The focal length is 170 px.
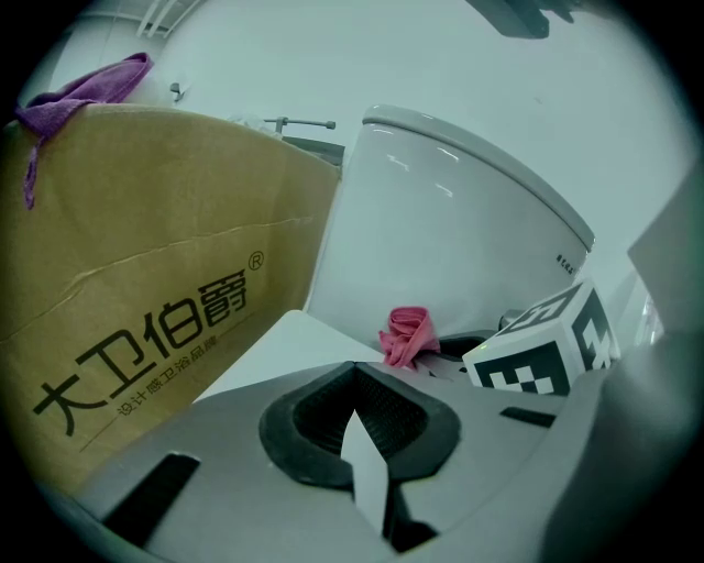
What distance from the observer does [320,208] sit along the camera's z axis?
37.1 centimetres

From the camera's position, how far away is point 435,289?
0.197 metres

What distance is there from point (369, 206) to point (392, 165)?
2.12 inches

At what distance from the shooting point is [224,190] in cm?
14.9

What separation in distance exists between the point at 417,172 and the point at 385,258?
10.8 centimetres

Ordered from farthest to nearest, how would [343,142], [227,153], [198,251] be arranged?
[343,142], [198,251], [227,153]

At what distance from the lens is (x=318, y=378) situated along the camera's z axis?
83mm

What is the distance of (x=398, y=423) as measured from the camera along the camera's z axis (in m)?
0.065

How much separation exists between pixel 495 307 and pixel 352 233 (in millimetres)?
212

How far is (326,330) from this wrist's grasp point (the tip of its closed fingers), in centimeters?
11.7

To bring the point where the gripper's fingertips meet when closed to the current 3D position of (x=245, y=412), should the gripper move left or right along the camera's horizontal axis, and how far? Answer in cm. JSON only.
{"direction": "left", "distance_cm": 5.2}

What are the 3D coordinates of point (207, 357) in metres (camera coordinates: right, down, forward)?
(-0.241, 0.129, 0.211)

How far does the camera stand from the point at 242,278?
0.791ft

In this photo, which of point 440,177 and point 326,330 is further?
point 326,330

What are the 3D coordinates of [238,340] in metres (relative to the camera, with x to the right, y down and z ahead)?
(-0.222, 0.117, 0.278)

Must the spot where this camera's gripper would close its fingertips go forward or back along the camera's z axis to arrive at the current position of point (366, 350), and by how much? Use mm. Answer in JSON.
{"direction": "forward", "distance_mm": 100}

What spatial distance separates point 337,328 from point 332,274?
95mm

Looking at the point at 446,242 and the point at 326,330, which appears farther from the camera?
the point at 326,330

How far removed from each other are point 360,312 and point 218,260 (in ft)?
0.702

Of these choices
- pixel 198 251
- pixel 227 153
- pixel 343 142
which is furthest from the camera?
pixel 343 142

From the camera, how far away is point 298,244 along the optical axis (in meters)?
0.357

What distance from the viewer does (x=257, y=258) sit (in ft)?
0.846

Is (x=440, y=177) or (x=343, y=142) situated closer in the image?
(x=440, y=177)

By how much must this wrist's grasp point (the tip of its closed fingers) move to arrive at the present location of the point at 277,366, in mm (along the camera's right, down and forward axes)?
(-91, 43, 56)

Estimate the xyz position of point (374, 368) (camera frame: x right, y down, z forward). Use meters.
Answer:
(0.014, 0.055, 0.096)

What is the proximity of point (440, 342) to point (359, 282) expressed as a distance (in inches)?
5.35

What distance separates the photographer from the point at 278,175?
20.9cm
